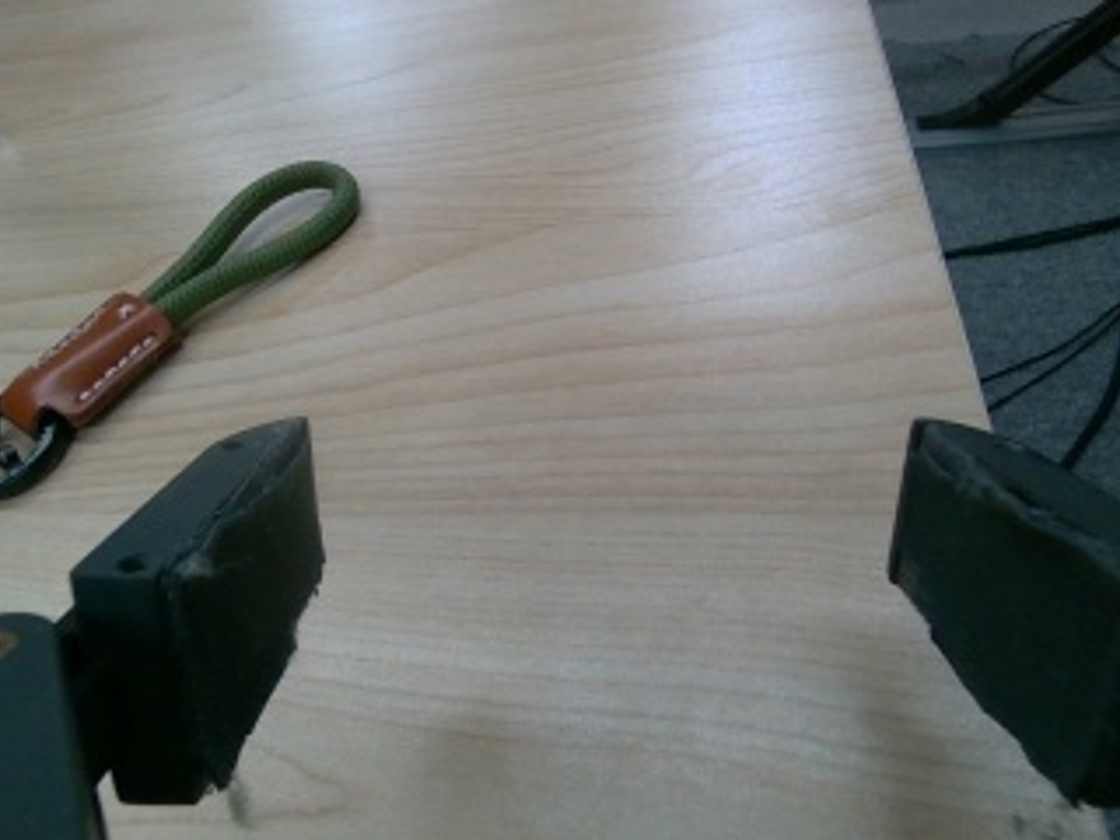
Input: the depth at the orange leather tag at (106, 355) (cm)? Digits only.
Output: 17.4
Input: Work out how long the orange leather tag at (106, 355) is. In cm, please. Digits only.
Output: 3.8
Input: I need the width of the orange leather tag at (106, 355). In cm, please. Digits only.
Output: 1.8
